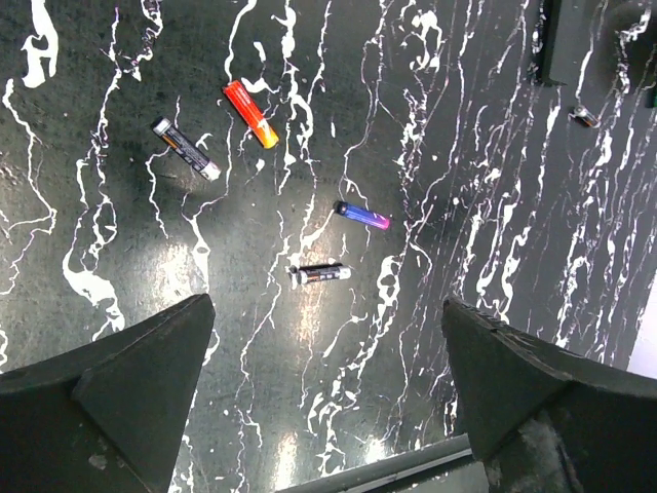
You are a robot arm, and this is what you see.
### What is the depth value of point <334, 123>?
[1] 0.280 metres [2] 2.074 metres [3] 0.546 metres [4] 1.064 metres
1

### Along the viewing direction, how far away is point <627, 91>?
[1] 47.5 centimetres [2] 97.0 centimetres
1

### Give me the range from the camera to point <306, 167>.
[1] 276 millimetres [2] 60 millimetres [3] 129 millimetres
1

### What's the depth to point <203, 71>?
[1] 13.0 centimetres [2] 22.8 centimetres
2

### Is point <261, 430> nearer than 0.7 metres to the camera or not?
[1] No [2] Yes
2

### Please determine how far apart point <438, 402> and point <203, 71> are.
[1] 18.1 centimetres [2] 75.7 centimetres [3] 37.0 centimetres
3

